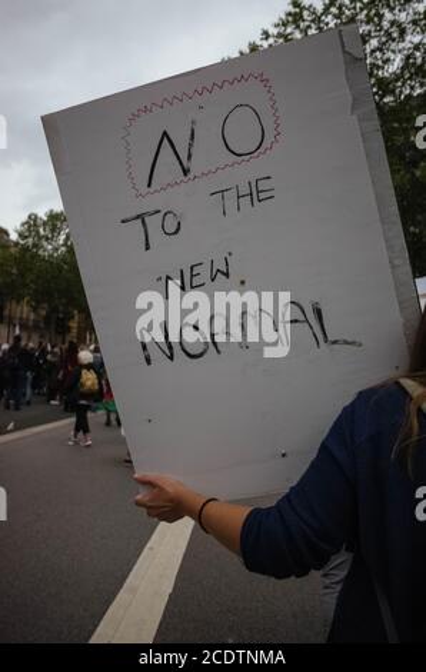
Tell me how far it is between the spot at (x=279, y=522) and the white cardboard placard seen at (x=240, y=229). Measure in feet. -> Around 1.7 feet, point to point.
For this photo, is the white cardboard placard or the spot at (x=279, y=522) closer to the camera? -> the spot at (x=279, y=522)
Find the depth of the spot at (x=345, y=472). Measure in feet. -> The spot at (x=345, y=472) sits about 4.7 feet away.
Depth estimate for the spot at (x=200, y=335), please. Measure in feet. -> 5.5 feet.
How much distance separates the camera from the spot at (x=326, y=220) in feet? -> The depth is 5.5 feet.
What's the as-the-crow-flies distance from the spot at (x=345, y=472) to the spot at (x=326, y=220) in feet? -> The distance is about 1.5 feet.
